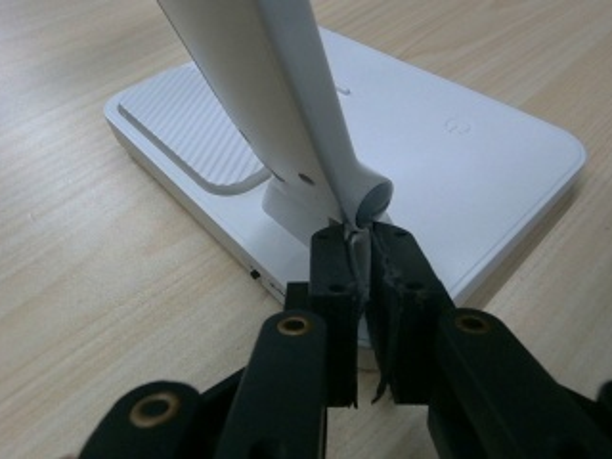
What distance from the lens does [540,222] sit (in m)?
0.142

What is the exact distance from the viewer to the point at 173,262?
150 mm

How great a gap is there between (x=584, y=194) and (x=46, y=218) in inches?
8.23

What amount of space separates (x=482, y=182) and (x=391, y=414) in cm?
8.1

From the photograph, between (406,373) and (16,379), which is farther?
(16,379)

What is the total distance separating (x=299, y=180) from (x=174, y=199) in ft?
0.305

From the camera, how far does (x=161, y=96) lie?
181 mm

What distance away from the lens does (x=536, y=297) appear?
125 mm

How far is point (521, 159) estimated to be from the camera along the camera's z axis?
0.472ft

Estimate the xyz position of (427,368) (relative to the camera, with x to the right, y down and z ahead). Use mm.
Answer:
(21, 24, 71)

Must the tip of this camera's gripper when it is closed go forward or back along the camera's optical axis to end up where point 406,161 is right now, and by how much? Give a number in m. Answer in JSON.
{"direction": "forward", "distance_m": 0.036}

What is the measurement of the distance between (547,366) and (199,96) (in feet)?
0.527

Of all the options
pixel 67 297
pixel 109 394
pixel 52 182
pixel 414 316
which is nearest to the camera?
pixel 414 316

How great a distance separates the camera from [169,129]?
0.165 m

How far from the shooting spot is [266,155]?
97 millimetres

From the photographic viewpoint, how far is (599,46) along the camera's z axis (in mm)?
209

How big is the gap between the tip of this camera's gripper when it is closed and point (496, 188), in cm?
5.8

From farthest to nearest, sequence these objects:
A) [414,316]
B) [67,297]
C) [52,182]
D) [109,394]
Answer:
[52,182] → [67,297] → [109,394] → [414,316]

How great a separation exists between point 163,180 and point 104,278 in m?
0.042

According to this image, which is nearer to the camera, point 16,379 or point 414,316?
point 414,316

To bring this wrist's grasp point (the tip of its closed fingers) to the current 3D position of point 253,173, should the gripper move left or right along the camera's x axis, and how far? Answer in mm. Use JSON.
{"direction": "left", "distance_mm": 33}

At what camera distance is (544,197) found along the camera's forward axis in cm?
13.2

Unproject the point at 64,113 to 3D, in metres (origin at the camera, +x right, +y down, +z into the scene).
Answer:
(-0.126, -0.060, 0.221)

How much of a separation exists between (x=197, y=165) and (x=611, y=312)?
141mm

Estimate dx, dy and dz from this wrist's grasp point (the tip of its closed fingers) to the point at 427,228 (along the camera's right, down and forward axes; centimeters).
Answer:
(2.3, -0.8, 1.5)

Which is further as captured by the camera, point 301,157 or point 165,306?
point 165,306

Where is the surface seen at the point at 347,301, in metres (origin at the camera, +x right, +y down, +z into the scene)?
(0.007, 0.012, 0.067)
